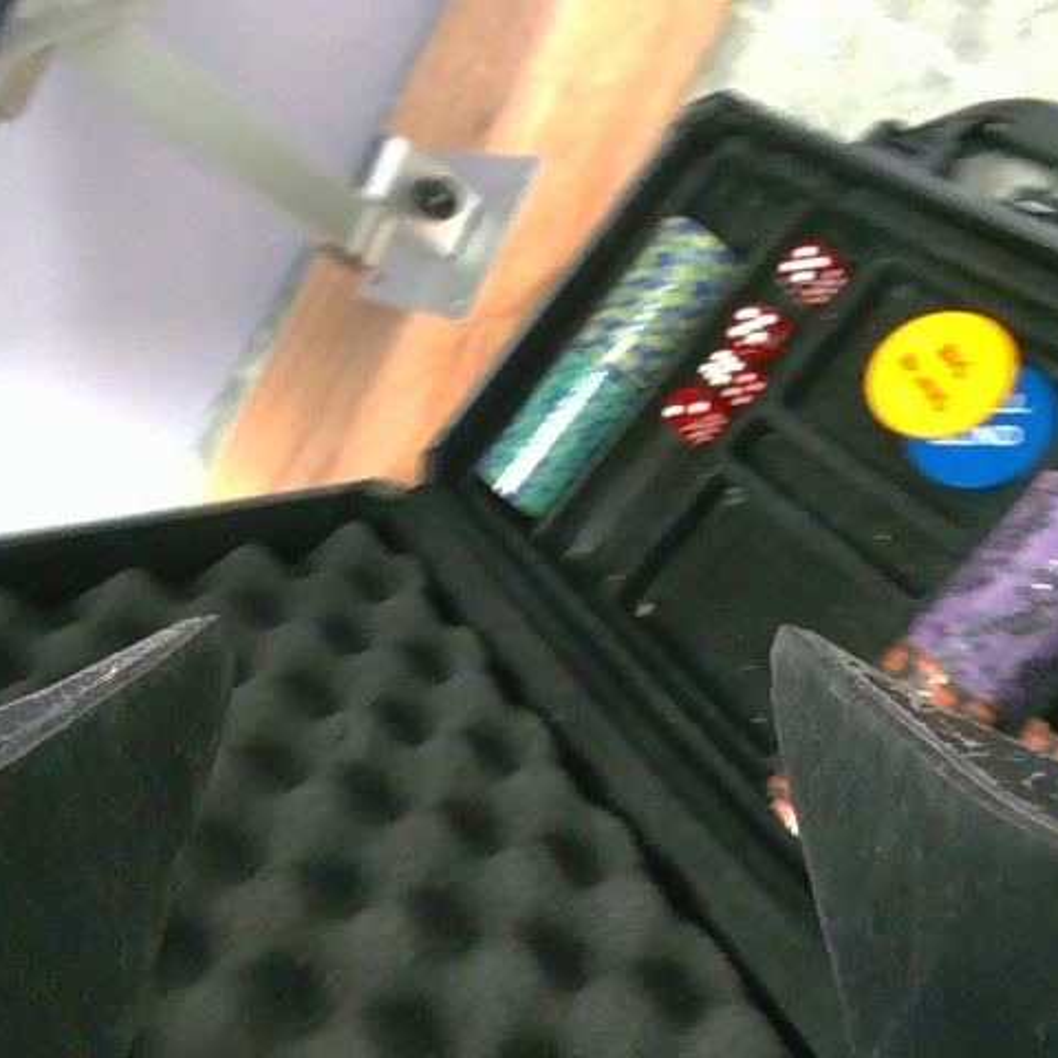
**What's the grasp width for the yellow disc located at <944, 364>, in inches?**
2.0 inches

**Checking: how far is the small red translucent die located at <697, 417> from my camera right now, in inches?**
15.3 inches

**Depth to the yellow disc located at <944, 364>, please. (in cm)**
34.2 centimeters

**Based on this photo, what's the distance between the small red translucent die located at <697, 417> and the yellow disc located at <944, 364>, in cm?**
9.5 centimeters

